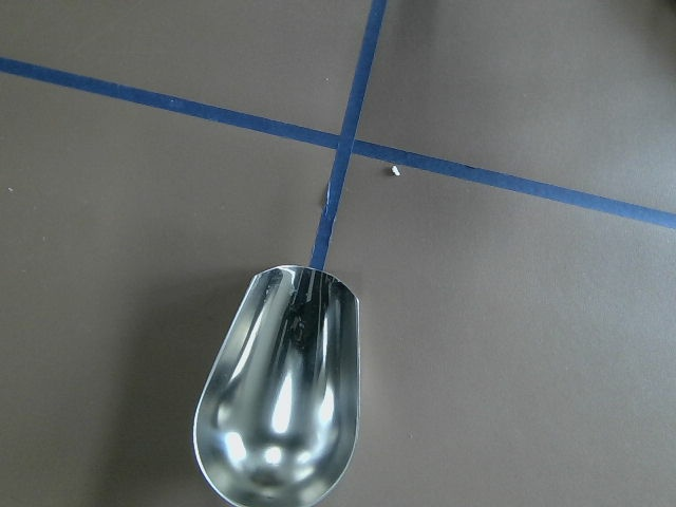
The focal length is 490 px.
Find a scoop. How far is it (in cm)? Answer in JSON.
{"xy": [278, 412], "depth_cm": 30.6}
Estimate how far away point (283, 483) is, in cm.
29.8
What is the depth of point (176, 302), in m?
0.330
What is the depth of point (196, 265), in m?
0.331
